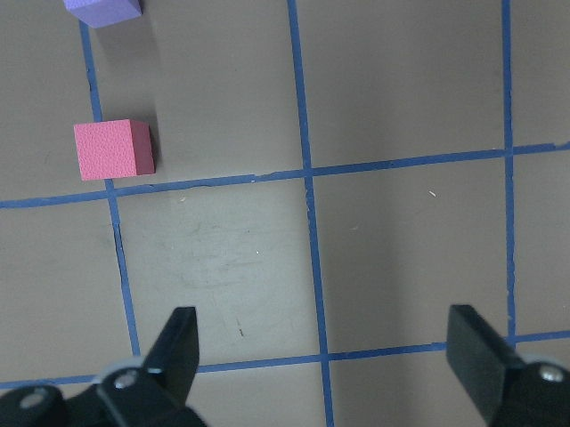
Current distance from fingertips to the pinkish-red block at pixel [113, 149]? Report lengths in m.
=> Around 0.357 m.
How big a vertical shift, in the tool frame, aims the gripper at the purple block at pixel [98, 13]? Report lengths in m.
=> Up: 0.187 m.
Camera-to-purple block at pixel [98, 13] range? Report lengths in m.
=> Around 0.442 m.
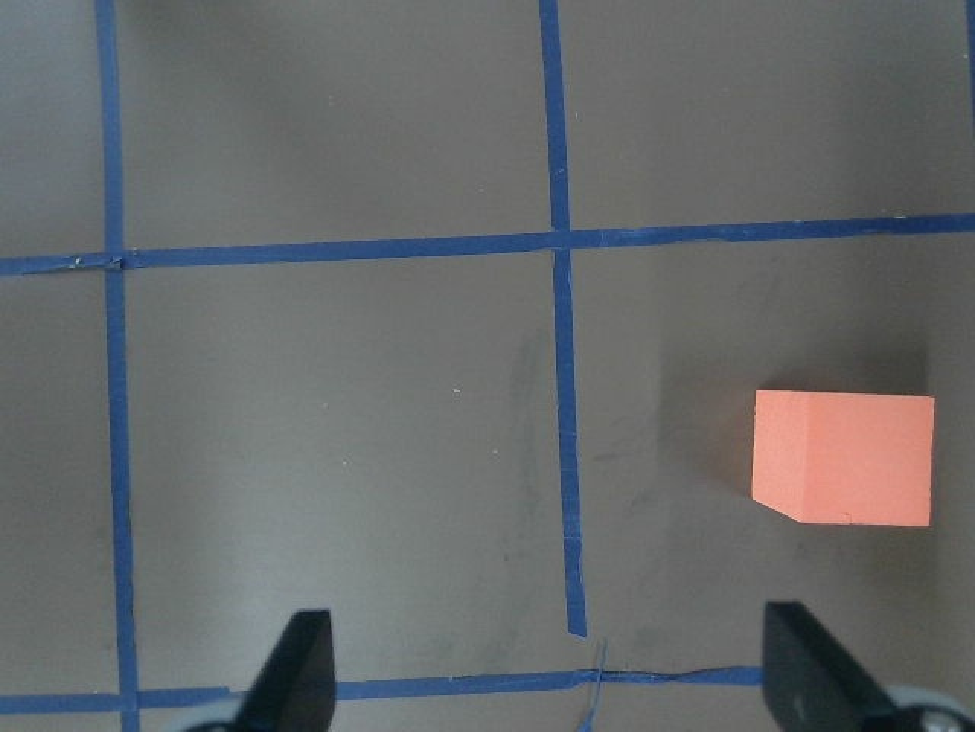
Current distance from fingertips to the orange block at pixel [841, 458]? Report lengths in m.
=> Around 0.221 m.
